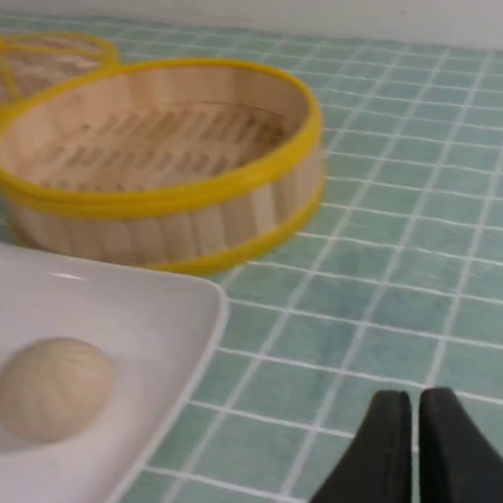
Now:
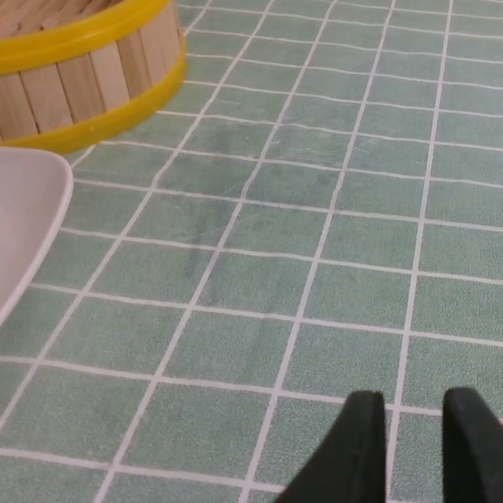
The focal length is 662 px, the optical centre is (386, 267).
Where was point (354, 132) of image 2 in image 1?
[469, 257]
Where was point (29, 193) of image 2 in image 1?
[190, 315]
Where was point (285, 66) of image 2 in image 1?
[409, 189]
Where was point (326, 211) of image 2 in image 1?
[440, 338]
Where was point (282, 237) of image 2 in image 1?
[399, 362]
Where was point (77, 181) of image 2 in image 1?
[228, 303]
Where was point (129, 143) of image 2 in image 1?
[271, 264]
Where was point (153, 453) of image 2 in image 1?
out of view
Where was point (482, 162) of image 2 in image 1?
out of view
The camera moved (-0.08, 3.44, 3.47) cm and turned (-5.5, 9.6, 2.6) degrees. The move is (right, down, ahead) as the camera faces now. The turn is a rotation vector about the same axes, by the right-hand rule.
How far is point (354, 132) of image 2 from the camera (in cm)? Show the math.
In image 1: (469, 257)
Lens distortion: small
Corrected for the turn = (469, 257) rotated by (5.5, -9.6, -2.6) degrees = (356, 192)
Disparity in y = 192 - 132 = 60 px
Pixels from centre = 192 - 267 = -75 px
Depth = (focal length · move down - pixels from centre · move ahead) / disparity = (662 · 3.44 - (-75) · 3.47) / 60 = (2277.28 - (-260.25)) / 60 = 2537.53 / 60 = 42.3 cm
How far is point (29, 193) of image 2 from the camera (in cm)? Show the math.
In image 1: (190, 315)
Lens distortion: small
Corrected for the turn = (190, 315) rotated by (5.5, -9.6, -2.6) degrees = (64, 264)
Disparity in y = 264 - 193 = 71 px
Pixels from centre = 264 - 267 = -3 px
Depth = (focal length · move down - pixels from centre · move ahead) / disparity = (662 · 3.44 - (-3) · 3.47) / 71 = (2277.28 - (-10.41)) / 71 = 2287.69 / 71 = 32.2 cm
